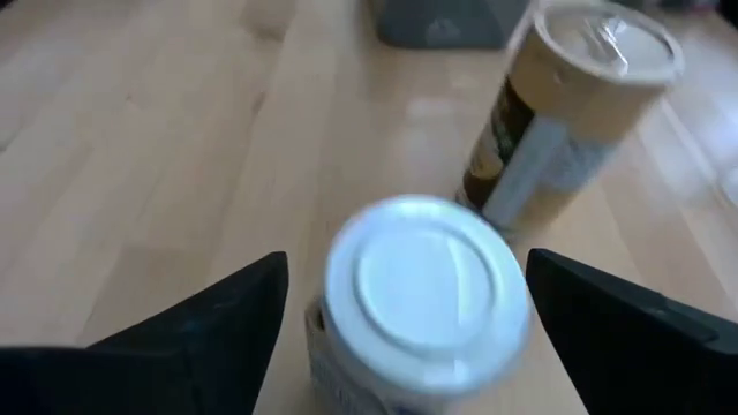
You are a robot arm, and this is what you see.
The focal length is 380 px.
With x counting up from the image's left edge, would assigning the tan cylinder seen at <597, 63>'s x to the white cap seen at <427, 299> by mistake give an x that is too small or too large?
too large
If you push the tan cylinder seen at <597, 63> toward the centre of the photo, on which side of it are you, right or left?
right
